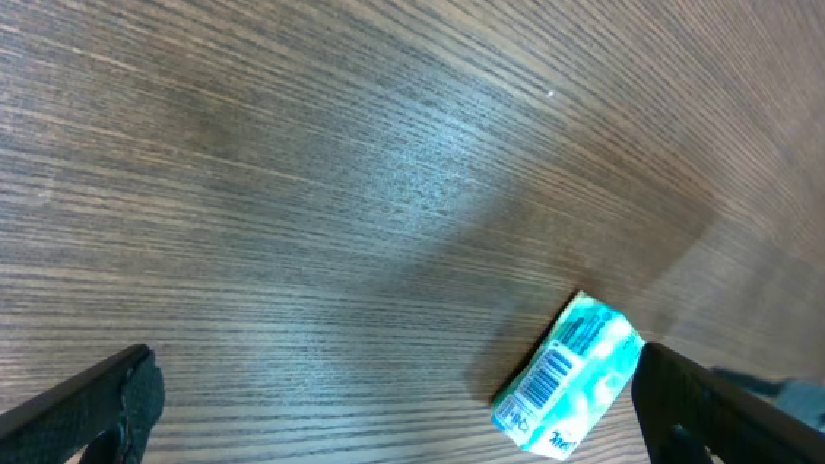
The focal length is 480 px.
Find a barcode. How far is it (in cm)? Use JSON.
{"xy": [540, 384], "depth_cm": 21.3}
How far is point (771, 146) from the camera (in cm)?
28.5
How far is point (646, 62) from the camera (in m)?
0.191
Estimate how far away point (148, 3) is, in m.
0.098
